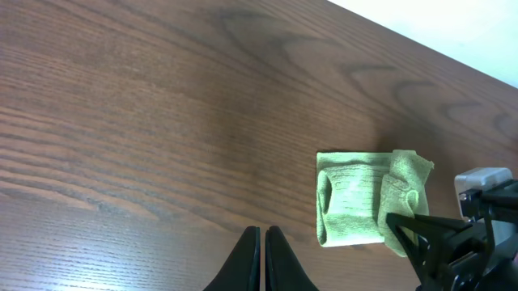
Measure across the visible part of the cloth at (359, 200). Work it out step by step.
Real span: about 14.3 cm
Edge pixels: (317, 198), (426, 204)
Apparent span = sqrt((426 - 317)^2 + (204 - 198)^2) = 109 px
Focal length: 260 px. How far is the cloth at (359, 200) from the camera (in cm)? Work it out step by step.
Depth = focal length * real span / apparent span = 260 * 14.3 / 109 = 34.1 cm
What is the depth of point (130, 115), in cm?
28.7
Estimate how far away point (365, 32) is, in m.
0.418
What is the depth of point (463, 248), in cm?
23.1
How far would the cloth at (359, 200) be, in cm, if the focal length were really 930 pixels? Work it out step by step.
Depth = focal length * real span / apparent span = 930 * 14.3 / 109 = 122.0 cm
